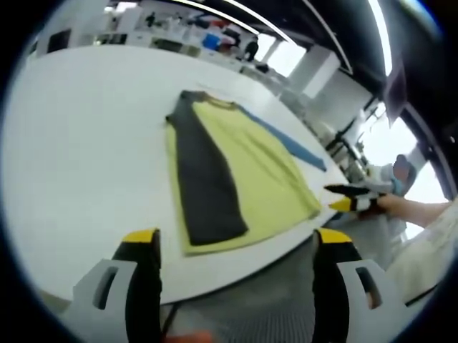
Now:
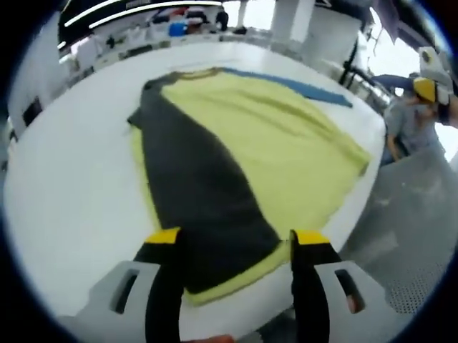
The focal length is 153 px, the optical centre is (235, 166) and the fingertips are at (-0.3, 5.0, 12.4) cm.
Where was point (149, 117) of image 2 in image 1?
[183, 122]
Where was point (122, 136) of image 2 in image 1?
[157, 127]
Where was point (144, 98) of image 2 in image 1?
[179, 104]
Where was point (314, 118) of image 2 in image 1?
[290, 170]
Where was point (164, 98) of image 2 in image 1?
[194, 112]
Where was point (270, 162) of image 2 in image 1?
[253, 188]
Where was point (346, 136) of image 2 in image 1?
[309, 190]
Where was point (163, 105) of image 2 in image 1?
[193, 117]
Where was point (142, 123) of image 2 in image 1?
[177, 125]
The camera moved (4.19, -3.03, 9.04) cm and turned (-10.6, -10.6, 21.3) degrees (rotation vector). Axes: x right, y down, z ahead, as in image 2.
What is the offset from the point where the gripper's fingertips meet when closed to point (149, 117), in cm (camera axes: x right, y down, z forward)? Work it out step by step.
Match in image 1: (183, 122)
Lens distortion: too large to triangulate
Depth ≈ 19.1 cm
Right of the camera ≈ -12.6 cm
Down from the camera ≈ -7.3 cm
Offset = (right, down, depth) − fingertips = (-12.6, -7.3, 19.1) − (-0.3, 5.0, 12.4) = (-12.3, -12.3, 6.7) cm
Between the fingers? no
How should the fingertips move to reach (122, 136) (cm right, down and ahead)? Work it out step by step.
Match in image 1: (157, 127)
Lens distortion: too large to triangulate
Depth ≈ 18.2 cm
Right of the camera ≈ -17.3 cm
Down from the camera ≈ -4.6 cm
Offset = (right, down, depth) − fingertips = (-17.3, -4.6, 18.2) − (-0.3, 5.0, 12.4) = (-17.0, -9.6, 5.8) cm
Between the fingers? no
